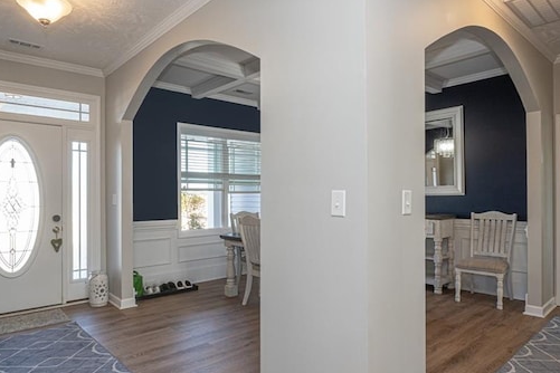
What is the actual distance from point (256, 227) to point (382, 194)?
2.32m

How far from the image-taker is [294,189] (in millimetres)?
2130

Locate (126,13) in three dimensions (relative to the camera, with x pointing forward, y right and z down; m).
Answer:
(3.20, -1.23, -1.39)

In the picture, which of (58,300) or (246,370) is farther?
(58,300)

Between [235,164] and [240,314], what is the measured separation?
2691mm

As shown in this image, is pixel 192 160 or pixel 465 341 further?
pixel 192 160

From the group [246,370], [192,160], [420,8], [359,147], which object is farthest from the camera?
[192,160]

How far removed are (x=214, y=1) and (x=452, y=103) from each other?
3491 millimetres

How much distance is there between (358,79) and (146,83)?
102 inches

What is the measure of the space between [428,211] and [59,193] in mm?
4551

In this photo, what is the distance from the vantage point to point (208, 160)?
5679 mm

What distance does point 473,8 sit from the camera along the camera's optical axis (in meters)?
2.67

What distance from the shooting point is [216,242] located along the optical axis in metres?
5.62

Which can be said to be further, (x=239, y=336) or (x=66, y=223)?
(x=66, y=223)

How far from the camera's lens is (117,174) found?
13.8ft

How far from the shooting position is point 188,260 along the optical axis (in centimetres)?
529

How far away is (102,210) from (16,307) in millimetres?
1282

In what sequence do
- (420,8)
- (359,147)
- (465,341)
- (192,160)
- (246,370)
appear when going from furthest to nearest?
(192,160)
(465,341)
(246,370)
(420,8)
(359,147)

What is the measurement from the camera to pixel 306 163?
81.3 inches

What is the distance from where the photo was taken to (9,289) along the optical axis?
3928 mm

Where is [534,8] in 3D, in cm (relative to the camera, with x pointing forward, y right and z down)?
(310, 199, -139)

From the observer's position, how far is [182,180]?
17.7 ft

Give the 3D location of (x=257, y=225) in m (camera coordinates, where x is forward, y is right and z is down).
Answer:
(4.04, -0.23, 0.40)
